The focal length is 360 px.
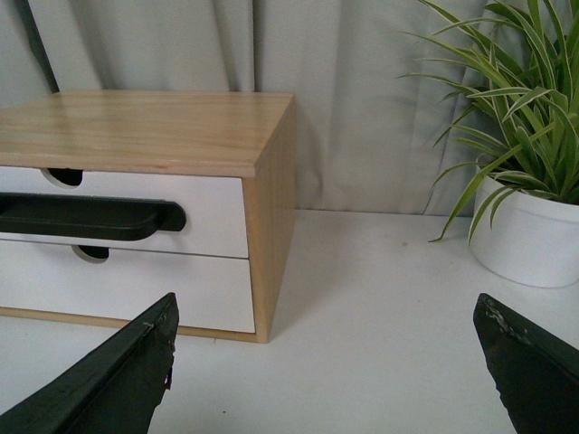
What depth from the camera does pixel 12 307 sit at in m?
0.413

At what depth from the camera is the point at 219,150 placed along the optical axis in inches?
11.99

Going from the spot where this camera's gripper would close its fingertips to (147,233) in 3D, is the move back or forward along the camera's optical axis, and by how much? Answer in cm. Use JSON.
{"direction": "forward", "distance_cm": 19.0}

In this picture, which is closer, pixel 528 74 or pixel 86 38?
pixel 528 74

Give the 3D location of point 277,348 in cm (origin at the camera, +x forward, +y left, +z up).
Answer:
(38.4, 1.3, -13.6)

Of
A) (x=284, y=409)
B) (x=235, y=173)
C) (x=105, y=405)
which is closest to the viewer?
(x=105, y=405)

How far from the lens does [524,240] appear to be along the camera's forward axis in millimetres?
433

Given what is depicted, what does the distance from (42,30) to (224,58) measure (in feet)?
0.844

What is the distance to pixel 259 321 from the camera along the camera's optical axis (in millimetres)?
369

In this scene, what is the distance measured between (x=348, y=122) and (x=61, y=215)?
15.48 inches

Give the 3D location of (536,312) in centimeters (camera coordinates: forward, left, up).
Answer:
(42.9, -29.7, -11.0)

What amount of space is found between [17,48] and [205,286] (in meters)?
0.460

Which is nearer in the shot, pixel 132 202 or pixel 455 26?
pixel 132 202

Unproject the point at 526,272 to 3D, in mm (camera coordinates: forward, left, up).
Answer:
(454, -302, -65)

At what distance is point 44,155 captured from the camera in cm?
30.3

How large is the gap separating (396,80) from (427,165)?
14.1 cm

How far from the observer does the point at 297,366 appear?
0.366 m

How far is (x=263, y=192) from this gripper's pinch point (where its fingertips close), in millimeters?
221

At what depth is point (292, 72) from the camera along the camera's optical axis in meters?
0.501

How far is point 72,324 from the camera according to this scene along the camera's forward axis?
409mm

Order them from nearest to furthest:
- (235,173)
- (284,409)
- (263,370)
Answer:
(235,173) < (284,409) < (263,370)

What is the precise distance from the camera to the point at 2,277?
0.384 metres

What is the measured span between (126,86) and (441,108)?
0.469 m

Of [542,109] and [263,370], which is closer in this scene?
[263,370]

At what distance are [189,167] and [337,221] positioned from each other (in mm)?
358

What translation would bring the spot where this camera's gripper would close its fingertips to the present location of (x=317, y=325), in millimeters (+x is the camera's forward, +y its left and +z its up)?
(313, -24, -97)

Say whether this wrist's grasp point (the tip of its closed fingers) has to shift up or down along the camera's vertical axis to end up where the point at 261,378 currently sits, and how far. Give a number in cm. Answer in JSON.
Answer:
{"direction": "down", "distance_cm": 13.3}
